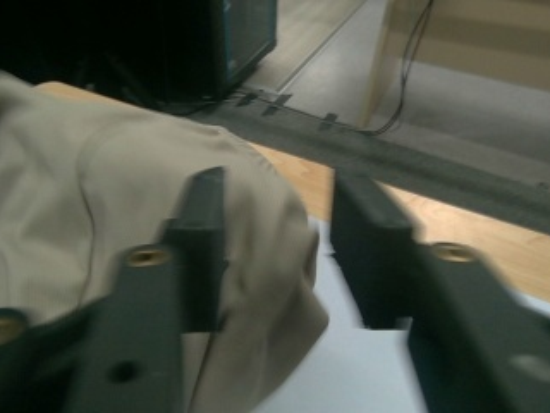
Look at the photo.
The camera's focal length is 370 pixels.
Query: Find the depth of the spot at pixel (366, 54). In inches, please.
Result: 89.2 inches
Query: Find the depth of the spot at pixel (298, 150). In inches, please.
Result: 63.9 inches
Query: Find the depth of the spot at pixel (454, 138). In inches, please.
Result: 67.2 inches
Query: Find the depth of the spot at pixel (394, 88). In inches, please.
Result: 78.1 inches
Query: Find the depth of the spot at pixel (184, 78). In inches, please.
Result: 69.5 inches
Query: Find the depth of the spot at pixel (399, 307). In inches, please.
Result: 3.2 inches
